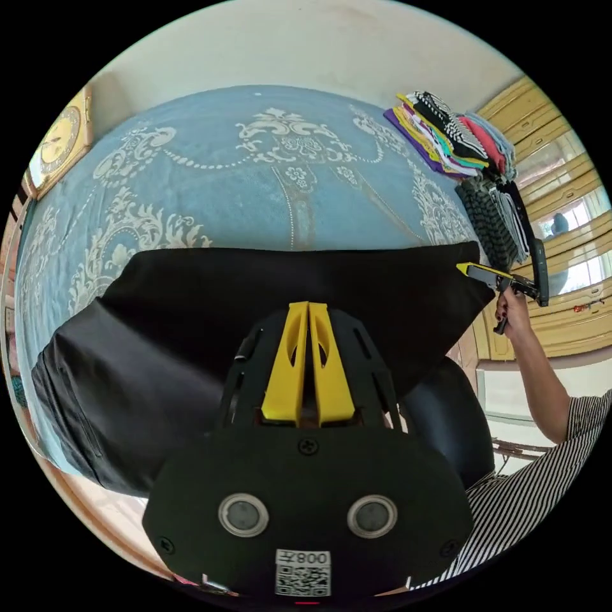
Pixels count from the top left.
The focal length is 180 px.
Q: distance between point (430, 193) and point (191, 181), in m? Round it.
0.61 metres.

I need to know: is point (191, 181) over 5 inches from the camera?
Yes.

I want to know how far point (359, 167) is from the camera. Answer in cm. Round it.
32 centimetres.

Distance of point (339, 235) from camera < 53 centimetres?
Yes.

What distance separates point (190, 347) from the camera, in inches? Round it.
7 inches.

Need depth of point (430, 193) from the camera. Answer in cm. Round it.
40 centimetres.

